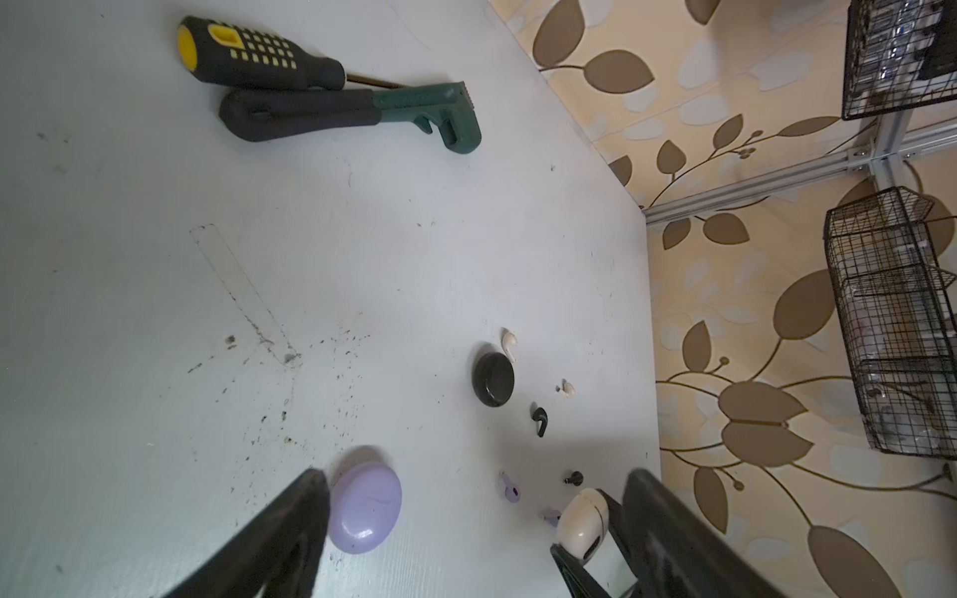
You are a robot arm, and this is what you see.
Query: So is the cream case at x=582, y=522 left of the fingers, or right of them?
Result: right
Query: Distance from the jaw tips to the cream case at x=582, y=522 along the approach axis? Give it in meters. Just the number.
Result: 0.080
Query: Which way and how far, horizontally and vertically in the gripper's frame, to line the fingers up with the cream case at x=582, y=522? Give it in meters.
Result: right: 0.074 / down: 0.147
